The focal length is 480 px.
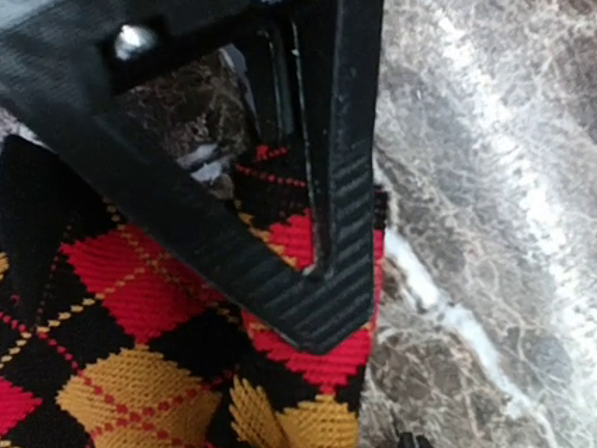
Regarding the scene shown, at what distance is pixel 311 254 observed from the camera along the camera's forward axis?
0.285ft

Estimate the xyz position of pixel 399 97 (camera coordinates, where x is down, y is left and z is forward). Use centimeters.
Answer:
(-3.0, -2.4, 10.9)

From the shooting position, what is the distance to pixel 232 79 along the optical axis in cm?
11.8

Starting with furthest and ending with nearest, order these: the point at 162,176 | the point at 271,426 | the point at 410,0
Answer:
the point at 410,0 → the point at 271,426 → the point at 162,176

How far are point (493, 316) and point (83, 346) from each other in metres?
0.10

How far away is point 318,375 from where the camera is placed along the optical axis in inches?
3.38

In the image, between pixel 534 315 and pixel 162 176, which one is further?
pixel 534 315

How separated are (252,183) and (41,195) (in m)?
0.06

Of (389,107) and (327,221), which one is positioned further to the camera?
(389,107)

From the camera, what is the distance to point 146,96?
123 mm

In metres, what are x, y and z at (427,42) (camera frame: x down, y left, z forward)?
(-0.044, -0.031, 0.109)

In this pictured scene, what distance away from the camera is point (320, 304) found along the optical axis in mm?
84

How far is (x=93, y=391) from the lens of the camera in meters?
0.10

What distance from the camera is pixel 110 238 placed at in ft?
0.37

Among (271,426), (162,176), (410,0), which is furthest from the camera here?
(410,0)

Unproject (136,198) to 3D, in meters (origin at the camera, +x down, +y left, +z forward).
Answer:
(-0.003, 0.021, 0.061)

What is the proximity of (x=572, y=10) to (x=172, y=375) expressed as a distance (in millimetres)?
132

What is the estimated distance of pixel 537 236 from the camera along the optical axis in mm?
100

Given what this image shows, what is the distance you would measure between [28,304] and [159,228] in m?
0.07

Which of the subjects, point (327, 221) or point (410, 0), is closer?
point (327, 221)

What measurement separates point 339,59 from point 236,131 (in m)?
0.05

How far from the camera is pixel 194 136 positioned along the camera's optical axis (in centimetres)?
11.9

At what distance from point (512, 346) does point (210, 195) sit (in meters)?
0.07
